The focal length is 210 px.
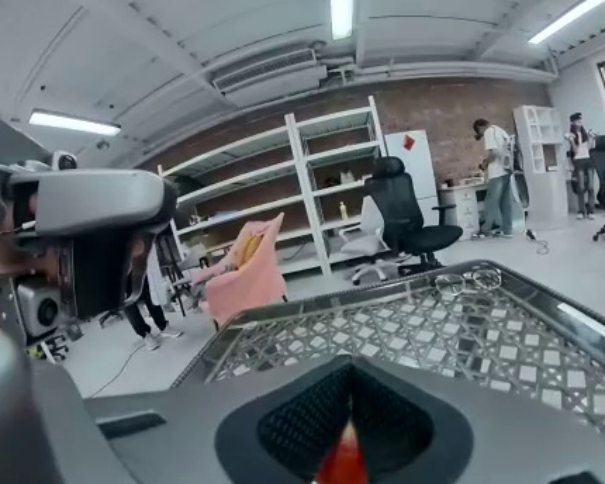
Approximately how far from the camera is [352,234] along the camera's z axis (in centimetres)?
207.3

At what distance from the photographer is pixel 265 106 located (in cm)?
261.8

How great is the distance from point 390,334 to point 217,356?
11.58 inches

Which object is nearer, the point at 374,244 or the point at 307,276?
the point at 374,244

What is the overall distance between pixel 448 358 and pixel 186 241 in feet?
10.150

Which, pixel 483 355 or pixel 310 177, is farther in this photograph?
pixel 310 177

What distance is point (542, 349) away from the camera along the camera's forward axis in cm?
12.3

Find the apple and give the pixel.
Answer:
(345, 462)

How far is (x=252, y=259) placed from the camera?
1264 mm

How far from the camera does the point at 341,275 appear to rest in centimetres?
217.7

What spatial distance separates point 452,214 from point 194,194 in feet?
9.896

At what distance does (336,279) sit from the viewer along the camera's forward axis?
6.886 ft

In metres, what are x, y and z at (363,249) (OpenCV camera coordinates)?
(0.498, 0.064, 1.698)

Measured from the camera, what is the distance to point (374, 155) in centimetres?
232.8

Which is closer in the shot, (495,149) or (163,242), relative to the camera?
(495,149)

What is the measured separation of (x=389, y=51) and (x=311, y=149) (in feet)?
5.464

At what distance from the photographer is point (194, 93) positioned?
2.378 metres

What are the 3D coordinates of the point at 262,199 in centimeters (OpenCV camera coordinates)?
(-54.0, -56.5, 286.7)
